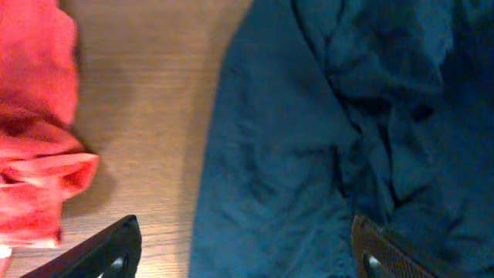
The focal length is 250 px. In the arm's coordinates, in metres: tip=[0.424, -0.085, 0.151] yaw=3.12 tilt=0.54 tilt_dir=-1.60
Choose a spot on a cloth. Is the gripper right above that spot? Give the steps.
Cloth: at (352, 127)
Where the gripper would land: (245, 187)
Error right in the picture ≈ 0.107 m
Error up in the picture ≈ 0.059 m
Picture right, in the arm's axes = (cos(yaw), sin(yaw)) = (cos(3.12), sin(3.12)) = (-1.000, 0.022)
Picture up, in the arm's axes = (-sin(yaw), cos(yaw)) = (-0.022, -1.000)
Move = error right * picture right + error up * picture up = 0.107 * (-1.000, 0.022) + 0.059 * (-0.022, -1.000) = (-0.108, -0.057) m
Target = tip + move = (0.424, -0.085) + (-0.108, -0.057) = (0.316, -0.142) m
Length of the move = sqrt((-0.108)^2 + (-0.057)^2) = 0.122 m
Lined up (within 0.02 m)? 0.122 >= 0.02, so no
